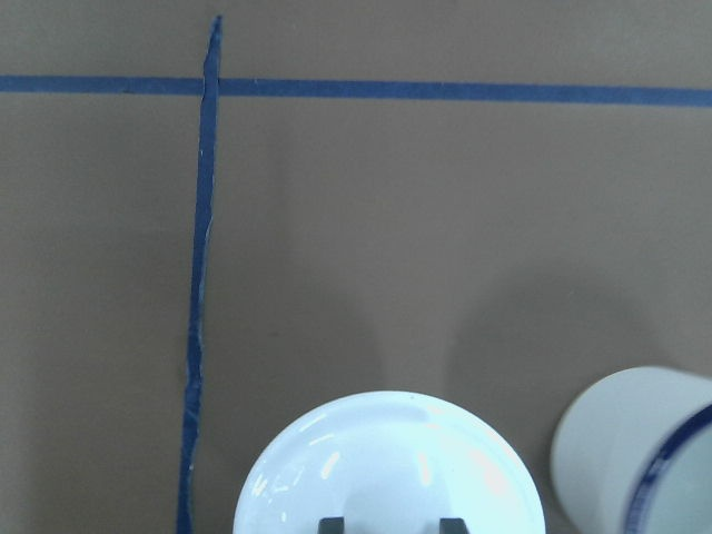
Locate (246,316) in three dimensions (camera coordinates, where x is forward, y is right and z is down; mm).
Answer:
(283, -60, 26)

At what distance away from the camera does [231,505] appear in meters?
0.280

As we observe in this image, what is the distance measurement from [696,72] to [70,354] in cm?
37.7

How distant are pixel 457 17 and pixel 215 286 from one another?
20.0 cm

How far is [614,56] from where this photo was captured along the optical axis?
28.1 centimetres

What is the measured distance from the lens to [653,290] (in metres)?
0.276

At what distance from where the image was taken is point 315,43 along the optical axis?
0.287 metres

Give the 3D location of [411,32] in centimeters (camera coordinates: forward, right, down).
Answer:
(28.5, 3.0, -13.1)

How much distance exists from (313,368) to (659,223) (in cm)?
20.2

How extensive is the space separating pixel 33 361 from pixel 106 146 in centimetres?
12.6

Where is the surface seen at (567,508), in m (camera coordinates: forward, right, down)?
(0.253, 0.104, 0.118)

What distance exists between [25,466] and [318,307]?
18.5 cm

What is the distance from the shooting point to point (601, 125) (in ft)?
0.918

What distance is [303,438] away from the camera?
18.5 cm

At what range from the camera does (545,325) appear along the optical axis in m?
0.278

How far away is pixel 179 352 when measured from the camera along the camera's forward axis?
0.930 feet

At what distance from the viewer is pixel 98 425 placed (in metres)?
0.284
